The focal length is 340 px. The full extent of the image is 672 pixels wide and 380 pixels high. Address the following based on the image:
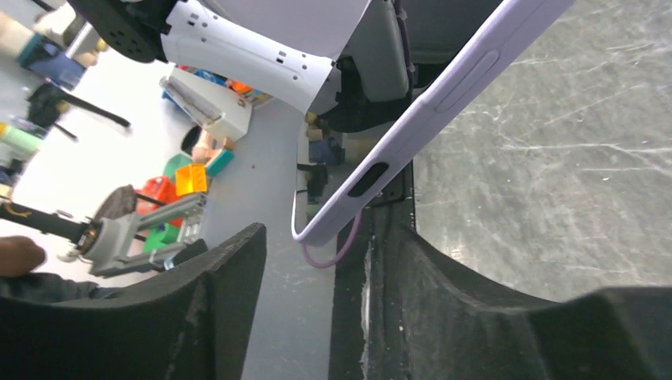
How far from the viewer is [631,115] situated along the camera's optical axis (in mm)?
350

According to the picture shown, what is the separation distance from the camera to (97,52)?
246.1 centimetres

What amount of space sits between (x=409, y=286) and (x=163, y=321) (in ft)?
0.238

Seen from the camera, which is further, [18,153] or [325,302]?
[18,153]

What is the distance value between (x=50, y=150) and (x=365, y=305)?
2.566 metres

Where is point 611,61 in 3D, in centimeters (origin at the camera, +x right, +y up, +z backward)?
(30.7, 14.5, -38.8)

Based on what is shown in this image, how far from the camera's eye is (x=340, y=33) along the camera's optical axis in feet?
2.311

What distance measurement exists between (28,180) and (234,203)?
2109mm

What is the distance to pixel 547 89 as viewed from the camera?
0.419 metres

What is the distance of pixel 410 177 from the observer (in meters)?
0.478

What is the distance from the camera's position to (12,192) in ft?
6.451

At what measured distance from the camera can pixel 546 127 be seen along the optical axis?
0.398 metres

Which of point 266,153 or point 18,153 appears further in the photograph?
point 18,153

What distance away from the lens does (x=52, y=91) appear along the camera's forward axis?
2245 mm

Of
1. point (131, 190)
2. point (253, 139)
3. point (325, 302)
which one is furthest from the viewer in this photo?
point (131, 190)

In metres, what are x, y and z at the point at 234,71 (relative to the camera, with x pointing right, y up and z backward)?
(-0.124, 0.134, -0.394)

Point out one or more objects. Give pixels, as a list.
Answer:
- phone case [420,127]

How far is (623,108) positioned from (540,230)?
15.7cm
